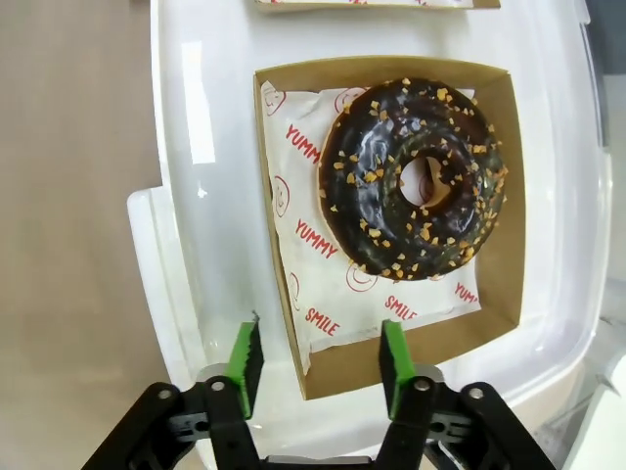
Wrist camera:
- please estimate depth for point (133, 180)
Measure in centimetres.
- 15.0 centimetres, roughly.
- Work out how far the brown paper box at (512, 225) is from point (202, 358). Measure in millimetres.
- About 167 millimetres, straight-line.
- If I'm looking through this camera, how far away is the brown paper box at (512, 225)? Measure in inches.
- Close to 6.6 inches.
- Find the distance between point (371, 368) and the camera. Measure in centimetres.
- I'd say 16.9 centimetres.
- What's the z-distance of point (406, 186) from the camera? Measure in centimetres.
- I'd estimate 17.0 centimetres.
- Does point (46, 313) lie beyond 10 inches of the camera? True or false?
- false
